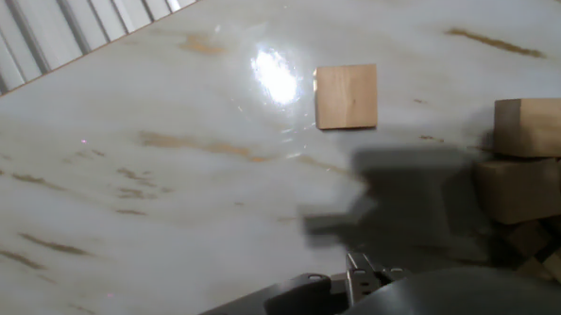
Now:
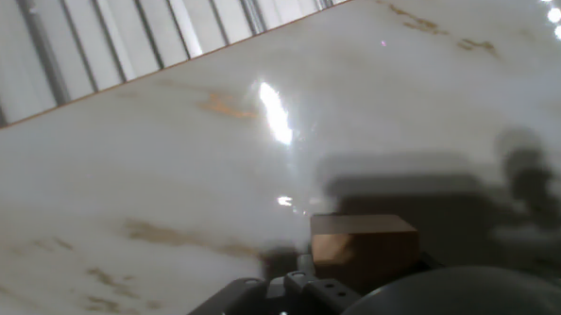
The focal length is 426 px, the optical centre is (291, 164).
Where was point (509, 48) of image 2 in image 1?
out of view
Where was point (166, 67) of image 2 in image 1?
[156, 20]
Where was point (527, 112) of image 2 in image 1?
[414, 34]
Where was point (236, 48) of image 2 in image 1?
[204, 3]
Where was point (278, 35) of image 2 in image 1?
out of view
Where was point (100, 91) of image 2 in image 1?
[112, 41]
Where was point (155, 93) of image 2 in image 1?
[150, 40]
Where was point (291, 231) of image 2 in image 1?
[256, 132]
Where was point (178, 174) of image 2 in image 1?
[173, 98]
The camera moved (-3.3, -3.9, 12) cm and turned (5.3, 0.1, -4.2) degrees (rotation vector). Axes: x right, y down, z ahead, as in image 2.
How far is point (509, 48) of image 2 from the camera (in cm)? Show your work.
In image 1: out of view, so can't triangulate
Depth ≈ 26.8 cm
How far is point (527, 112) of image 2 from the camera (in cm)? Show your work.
In image 1: (414, 34)
Lens distortion: small
Corrected for the turn = (414, 34) rotated by (-5.3, -0.1, 4.2) degrees = (418, 85)
Shift in x = 418 - 527 = -109 px
Pixels from centre = 418 - 291 = 127 px
Depth = (focal length * move right - pixels from centre * move ahead) / shift = (426 * (-3.3) - 127 * 12) / (-109) = (-1405.8 - 1524) / (-109) = -2929.8 / (-109) = 26.9 cm
